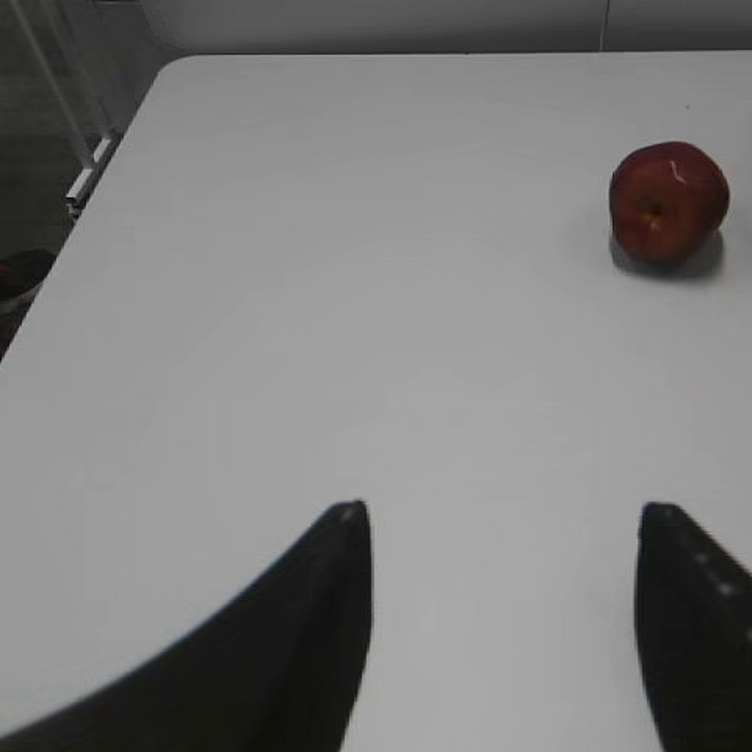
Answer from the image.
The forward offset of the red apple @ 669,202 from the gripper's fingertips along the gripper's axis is 14 inches.
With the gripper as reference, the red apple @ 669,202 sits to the right.
